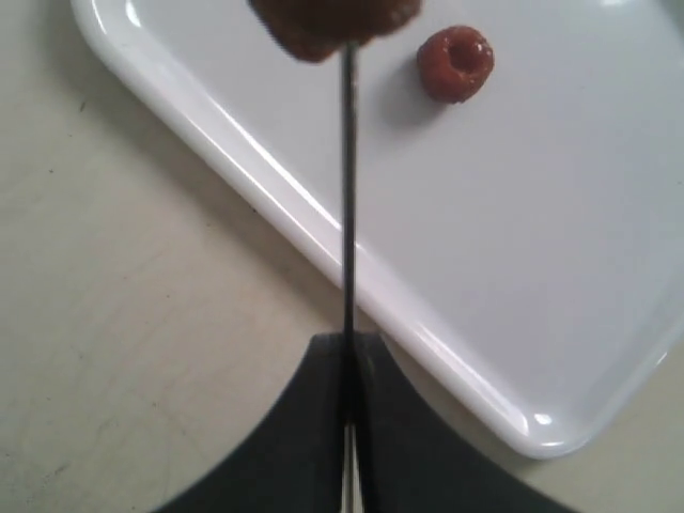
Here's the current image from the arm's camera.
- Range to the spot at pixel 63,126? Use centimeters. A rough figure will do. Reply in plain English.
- 17 cm.
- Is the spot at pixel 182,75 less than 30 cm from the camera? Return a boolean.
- true
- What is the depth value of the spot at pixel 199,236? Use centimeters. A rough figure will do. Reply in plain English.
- 18 cm, roughly.
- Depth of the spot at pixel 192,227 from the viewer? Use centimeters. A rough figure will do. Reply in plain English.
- Close to 18 cm.
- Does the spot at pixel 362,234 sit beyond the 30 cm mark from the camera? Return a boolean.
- false
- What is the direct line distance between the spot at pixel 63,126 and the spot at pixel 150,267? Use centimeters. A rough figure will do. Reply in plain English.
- Best guess: 5 cm.
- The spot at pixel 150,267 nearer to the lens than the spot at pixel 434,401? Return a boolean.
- true
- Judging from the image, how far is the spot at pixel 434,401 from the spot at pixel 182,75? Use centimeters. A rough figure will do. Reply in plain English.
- The distance is about 15 cm.
